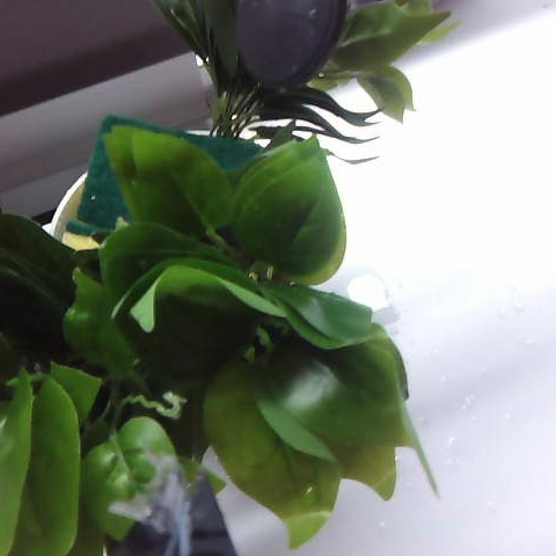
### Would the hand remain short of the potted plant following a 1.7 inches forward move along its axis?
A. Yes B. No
A

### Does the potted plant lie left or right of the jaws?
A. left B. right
A

